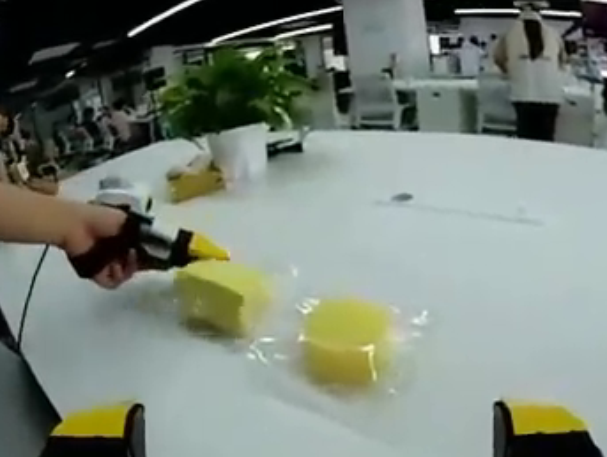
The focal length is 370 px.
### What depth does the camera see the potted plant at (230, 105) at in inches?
About 31.6 inches from the camera.

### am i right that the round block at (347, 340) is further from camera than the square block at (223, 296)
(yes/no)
No.

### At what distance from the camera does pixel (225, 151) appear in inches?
Maybe 34.0 inches.

